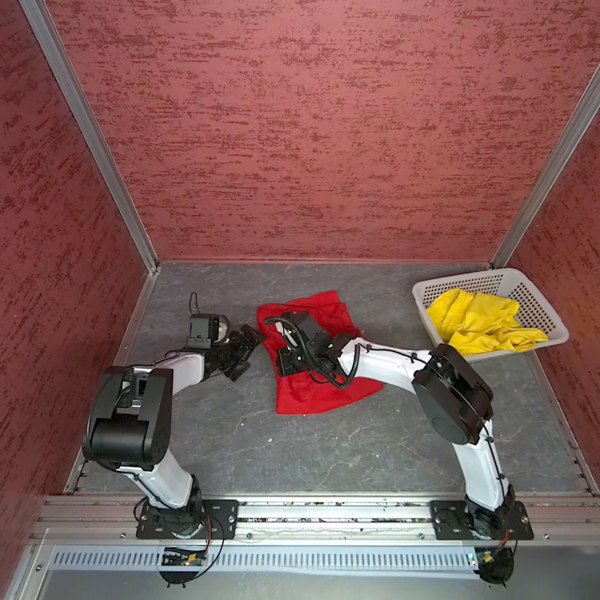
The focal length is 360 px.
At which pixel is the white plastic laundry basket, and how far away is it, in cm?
(534, 309), 103.8 cm
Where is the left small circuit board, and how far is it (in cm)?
(172, 556), 73.5 cm
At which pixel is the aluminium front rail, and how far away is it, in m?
(589, 522), 0.769 m
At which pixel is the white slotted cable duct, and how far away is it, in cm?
(68, 558), 71.2 cm
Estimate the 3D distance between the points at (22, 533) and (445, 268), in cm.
128.6
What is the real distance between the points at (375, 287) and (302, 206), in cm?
34.7
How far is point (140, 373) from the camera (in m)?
0.53
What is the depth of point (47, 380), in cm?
77.6
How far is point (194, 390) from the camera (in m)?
0.94
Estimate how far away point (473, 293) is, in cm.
109.1
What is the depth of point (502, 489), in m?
0.64
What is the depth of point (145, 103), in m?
0.87
